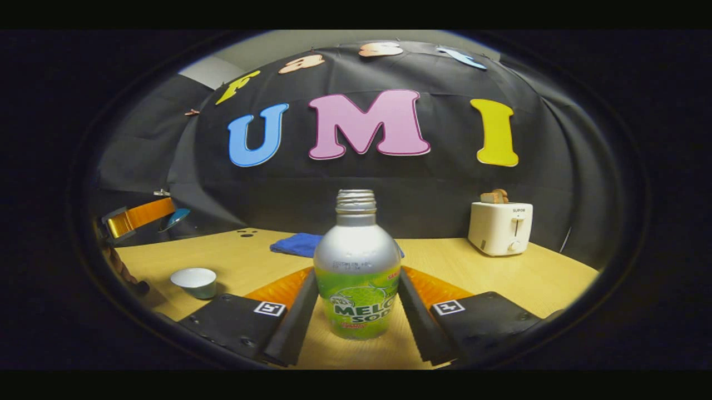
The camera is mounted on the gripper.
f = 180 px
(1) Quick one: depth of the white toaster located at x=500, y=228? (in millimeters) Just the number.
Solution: 319
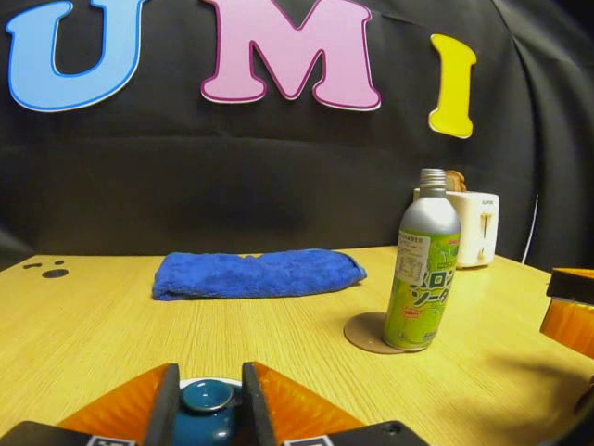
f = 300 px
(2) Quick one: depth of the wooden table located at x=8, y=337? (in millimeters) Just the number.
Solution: 188
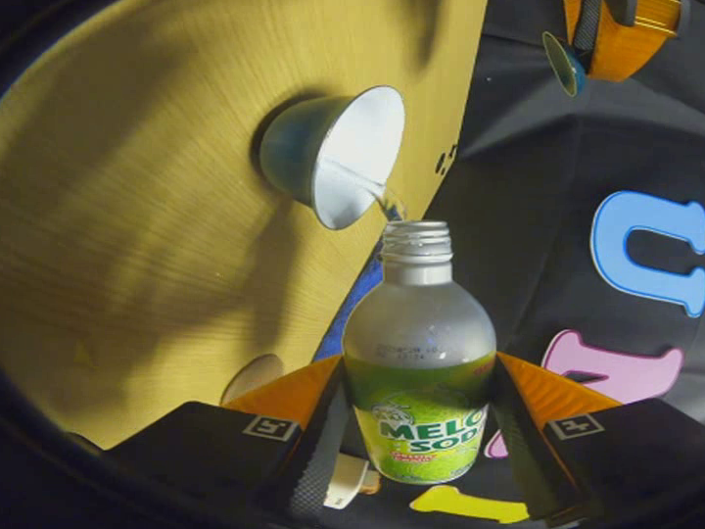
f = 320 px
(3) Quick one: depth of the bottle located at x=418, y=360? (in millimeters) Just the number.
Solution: 106
